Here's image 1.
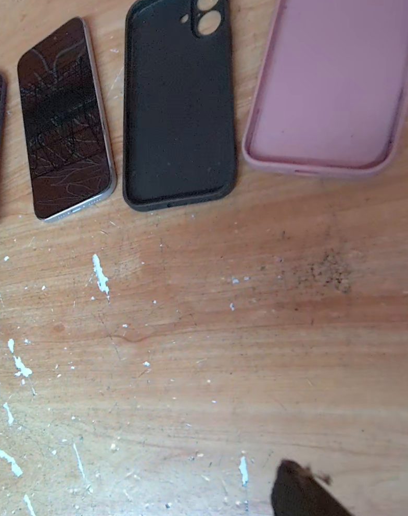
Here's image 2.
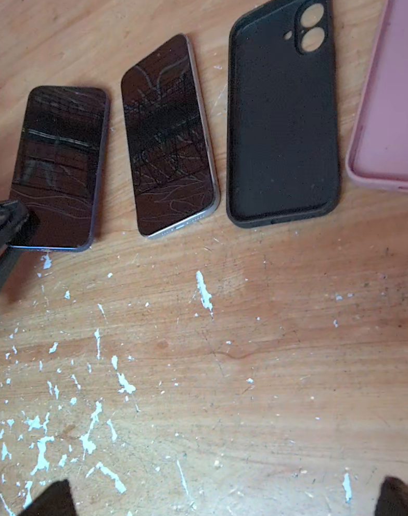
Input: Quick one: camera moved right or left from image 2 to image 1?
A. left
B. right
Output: B.
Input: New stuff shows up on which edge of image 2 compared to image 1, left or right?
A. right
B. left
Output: B.
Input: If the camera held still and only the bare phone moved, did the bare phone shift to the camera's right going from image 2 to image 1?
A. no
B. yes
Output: A.
